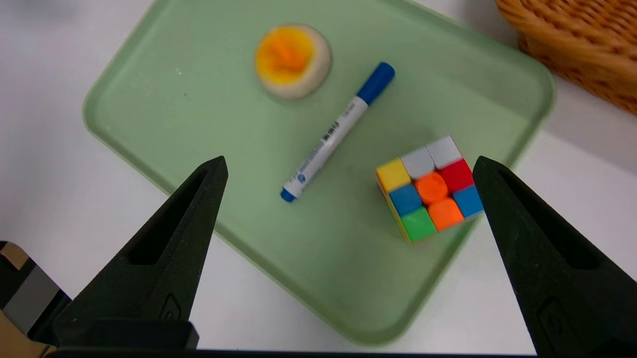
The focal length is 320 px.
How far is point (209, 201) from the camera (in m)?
0.10
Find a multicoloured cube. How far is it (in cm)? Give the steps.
Location: (425, 180)
Edges: (413, 151), (447, 227)
Size in the image = sqrt((447 - 413)^2 + (227 - 151)^2) = 83 px
True size: about 5.4 cm
Depth = focal length * true size / size in the image = 320 * 5.4 / 83 = 20.8 cm
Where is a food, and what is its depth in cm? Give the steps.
Location: (292, 56)
Edges: (255, 61), (331, 61)
Size in the image = 331 - 255 = 76 px
True size: about 6.7 cm
Depth = focal length * true size / size in the image = 320 * 6.7 / 76 = 28.2 cm
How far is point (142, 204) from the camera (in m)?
0.31
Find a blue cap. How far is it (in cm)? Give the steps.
Location: (381, 77)
Edges: (364, 100), (390, 65)
Size in the image = sqrt((390 - 364)^2 + (100 - 65)^2) = 44 px
True size: about 3.8 cm
Depth = focal length * true size / size in the image = 320 * 3.8 / 44 = 27.6 cm
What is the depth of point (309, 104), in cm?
29.8
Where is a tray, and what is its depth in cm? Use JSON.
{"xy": [180, 108], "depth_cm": 32.2}
